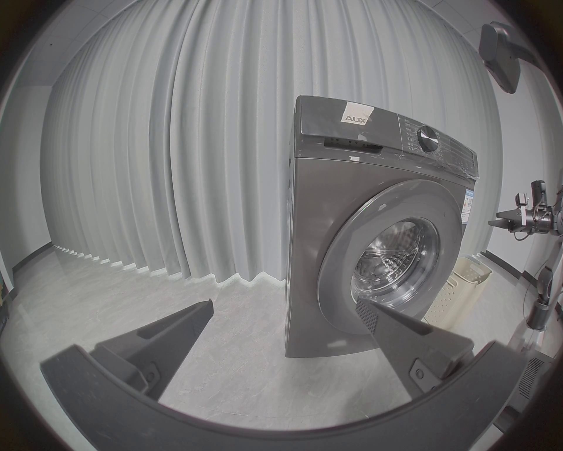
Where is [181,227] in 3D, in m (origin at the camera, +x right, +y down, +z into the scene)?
(-0.593, 0.010, 0.821)

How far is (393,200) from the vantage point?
0.948 feet

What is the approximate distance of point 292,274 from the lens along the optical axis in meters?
0.353

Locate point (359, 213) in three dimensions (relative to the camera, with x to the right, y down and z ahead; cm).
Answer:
(15.4, -2.4, 27.8)

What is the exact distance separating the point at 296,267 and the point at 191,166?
0.807m

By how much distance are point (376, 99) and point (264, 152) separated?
718mm

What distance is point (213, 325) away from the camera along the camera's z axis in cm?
64.4

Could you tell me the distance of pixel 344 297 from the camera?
1.145 feet

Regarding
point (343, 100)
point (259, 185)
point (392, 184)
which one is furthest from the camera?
point (259, 185)

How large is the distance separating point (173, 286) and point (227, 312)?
0.471 metres

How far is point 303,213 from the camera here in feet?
0.991

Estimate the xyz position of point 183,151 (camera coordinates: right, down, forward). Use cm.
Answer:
(-53.8, -41.1, 70.7)

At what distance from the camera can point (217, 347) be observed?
53.6cm

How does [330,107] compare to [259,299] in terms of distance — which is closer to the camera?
[330,107]

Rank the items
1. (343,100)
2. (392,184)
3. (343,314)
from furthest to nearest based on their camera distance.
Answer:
(343,314)
(392,184)
(343,100)

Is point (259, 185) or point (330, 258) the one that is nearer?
point (330, 258)

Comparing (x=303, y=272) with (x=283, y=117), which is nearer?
(x=303, y=272)

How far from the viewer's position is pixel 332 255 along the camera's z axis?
29.6cm

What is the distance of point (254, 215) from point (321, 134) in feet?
2.220

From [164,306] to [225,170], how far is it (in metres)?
0.872

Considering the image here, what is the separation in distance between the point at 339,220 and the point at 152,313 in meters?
1.045

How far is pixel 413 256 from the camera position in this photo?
42.2cm

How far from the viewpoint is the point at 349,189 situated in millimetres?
281
